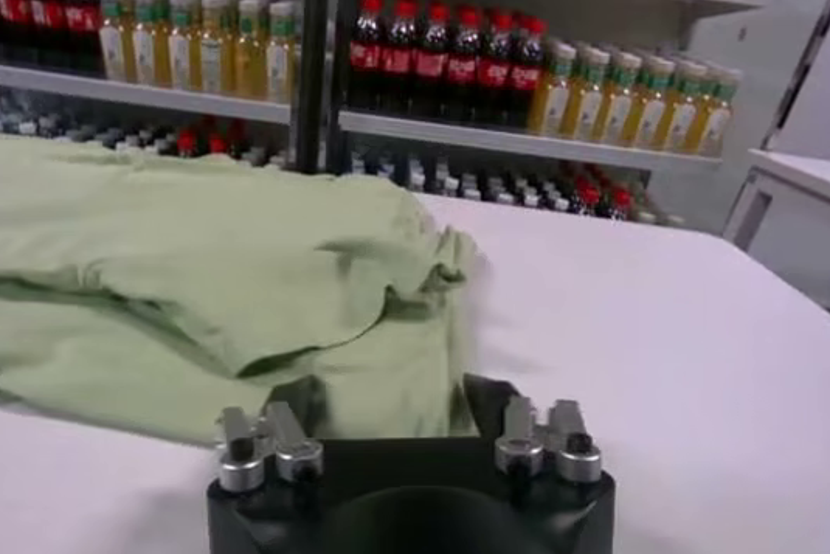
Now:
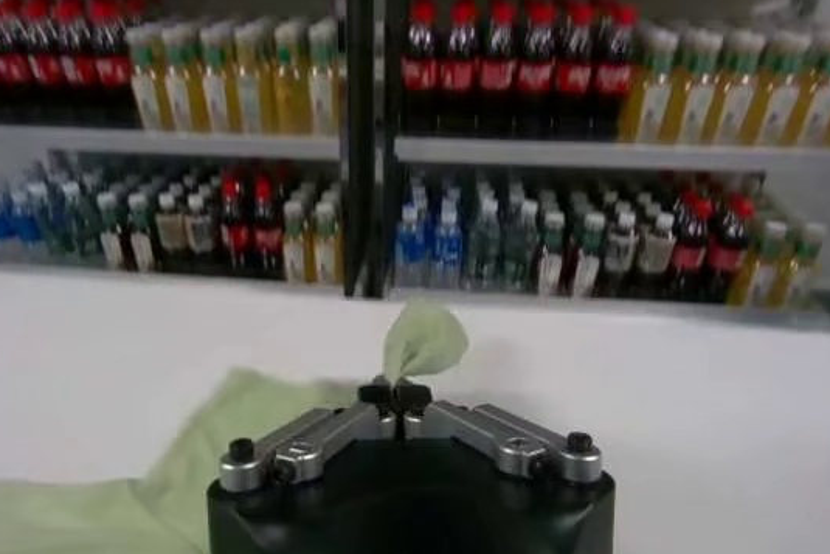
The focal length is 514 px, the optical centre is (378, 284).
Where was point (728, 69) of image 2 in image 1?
[614, 81]
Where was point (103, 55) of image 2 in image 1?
[73, 2]
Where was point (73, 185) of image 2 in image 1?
[29, 124]
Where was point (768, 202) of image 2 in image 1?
[646, 200]
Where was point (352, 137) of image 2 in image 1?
[303, 105]
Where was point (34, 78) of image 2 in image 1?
[1, 15]
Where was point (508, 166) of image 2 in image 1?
[435, 145]
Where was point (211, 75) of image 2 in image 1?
[177, 34]
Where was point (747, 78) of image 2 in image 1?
[627, 90]
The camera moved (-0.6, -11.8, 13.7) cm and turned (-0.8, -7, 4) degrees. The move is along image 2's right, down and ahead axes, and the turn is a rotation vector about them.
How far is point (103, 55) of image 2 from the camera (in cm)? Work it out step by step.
Match in image 1: (73, 2)
Lens distortion: small
Corrected for the turn = (73, 2) rotated by (0.8, 7, -4) degrees = (133, 30)
Parallax in x = 133 - 103 = 30 px
Pixels from centre = 133 - 378 = -245 px
Depth = (focal length · move right - pixels from centre · move ahead) / parallax = (514 · (-0.6) - (-245) · 13.7) / 30 = (-308.4 - (-3356.5)) / 30 = 3048.1 / 30 = 101.6 cm
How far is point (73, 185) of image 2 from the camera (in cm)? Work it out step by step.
Match in image 1: (29, 124)
Lens distortion: small
Corrected for the turn = (29, 124) rotated by (0.8, 7, -4) degrees = (103, 149)
Parallax in y = 149 - 185 = -36 px
Pixels from centre = 149 - 284 = -135 px
Depth = (focal length · move down - pixels from centre · move ahead) / parallax = (514 · (-11.8) - (-135) · 13.7) / (-36) = (-6065.2 - (-1849.5)) / (-36) = -4215.7 / (-36) = 117.1 cm
